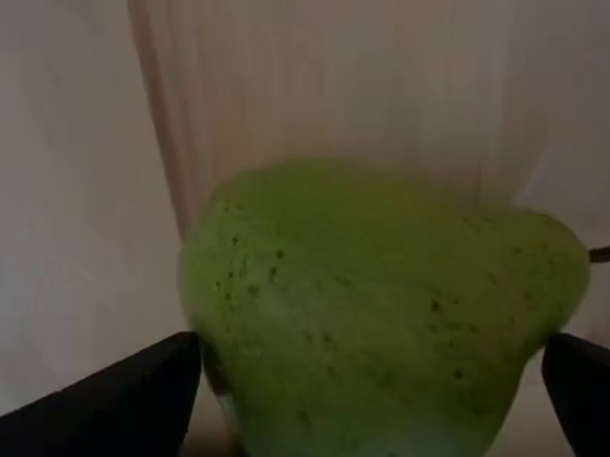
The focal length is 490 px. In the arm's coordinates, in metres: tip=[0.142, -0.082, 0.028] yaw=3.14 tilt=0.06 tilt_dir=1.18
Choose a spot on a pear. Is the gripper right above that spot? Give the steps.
Pear: at (368, 331)
Where the gripper would land: (380, 360)
Offset right in the picture ~ -0.004 m
Offset up in the picture ~ 0.019 m
Picture right, in the arm's axes = (cos(yaw), sin(yaw)) = (cos(3.14), sin(3.14)) = (-1.000, 0.002)
Picture up, in the arm's axes = (-sin(yaw), cos(yaw)) = (-0.002, -1.000)
Move = offset right * picture right + offset up * picture up = -0.004 * (-1.000, 0.002) + 0.019 * (-0.002, -1.000) = (0.004, -0.019) m
New position = tip + move = (0.142, -0.082) + (0.004, -0.019) = (0.146, -0.101) m
Length of the move = sqrt(0.004**2 + (-0.019)**2) = 0.019 m
Lined up (within 0.02 m)? 0.019 < 0.02, so yes
